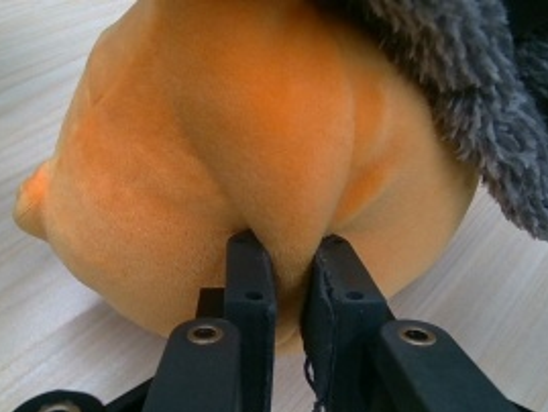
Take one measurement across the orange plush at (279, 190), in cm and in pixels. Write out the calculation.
Physical span ≈ 10.8 cm
Endpoints: (79, 86), (426, 267)
Span in pixels = √((426 - 79)² + (267 - 86)²) = 391 px
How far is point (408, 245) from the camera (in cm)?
12.3
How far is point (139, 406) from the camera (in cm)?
6.6
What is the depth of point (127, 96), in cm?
10.8
